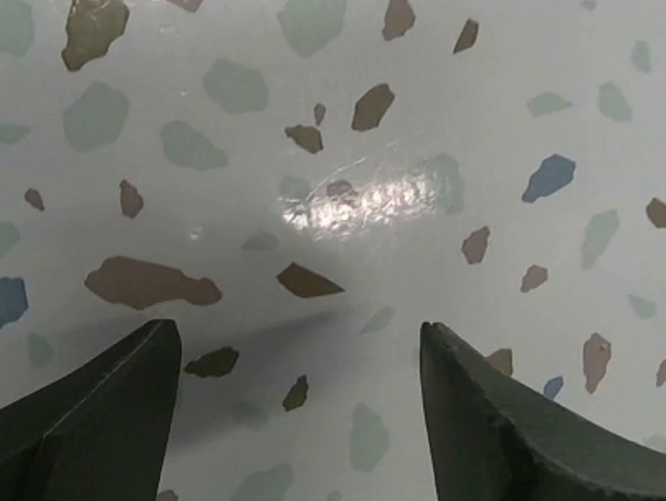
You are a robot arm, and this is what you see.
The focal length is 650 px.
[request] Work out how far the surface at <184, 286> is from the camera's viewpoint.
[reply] 15.5 centimeters
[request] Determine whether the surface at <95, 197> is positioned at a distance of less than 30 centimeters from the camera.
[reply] yes
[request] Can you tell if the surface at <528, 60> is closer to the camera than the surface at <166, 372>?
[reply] no
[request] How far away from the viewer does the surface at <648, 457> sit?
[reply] 7.4 centimeters
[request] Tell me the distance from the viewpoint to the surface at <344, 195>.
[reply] 16.5 centimeters
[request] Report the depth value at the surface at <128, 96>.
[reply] 14.0 centimeters
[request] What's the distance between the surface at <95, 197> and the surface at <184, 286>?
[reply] 3.0 centimeters
